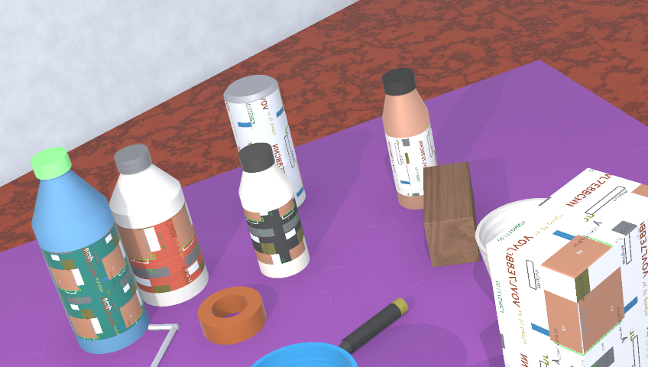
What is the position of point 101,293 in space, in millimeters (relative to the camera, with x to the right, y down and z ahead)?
(-186, 92, 925)

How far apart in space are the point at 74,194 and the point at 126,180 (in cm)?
6.6

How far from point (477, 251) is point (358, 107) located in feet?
7.422

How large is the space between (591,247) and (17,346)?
0.556 m

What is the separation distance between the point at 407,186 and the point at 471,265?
4.69 inches

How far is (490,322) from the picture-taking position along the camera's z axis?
884mm

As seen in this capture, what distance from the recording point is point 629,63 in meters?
3.090

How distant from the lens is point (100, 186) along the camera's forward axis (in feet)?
10.176

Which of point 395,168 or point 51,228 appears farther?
point 395,168

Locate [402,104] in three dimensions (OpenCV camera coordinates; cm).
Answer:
(7.1, -7.2, 100.2)

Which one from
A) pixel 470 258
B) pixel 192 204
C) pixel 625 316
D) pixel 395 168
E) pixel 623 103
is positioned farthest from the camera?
pixel 623 103

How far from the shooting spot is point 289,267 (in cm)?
99.4

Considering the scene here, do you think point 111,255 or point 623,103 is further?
point 623,103

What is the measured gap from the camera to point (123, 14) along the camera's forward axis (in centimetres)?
333.7

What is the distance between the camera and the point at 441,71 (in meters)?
3.292

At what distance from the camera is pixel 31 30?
3.160 m

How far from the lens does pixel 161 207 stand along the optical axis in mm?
952
